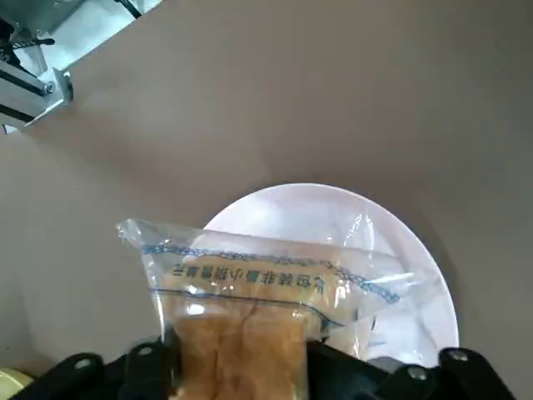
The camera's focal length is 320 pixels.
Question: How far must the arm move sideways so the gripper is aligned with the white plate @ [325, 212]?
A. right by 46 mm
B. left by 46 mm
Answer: A

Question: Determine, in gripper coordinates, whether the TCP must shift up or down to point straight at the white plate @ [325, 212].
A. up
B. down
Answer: A

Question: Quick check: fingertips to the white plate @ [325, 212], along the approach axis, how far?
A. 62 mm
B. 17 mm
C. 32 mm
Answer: A

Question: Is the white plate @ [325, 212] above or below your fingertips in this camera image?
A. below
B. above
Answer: B

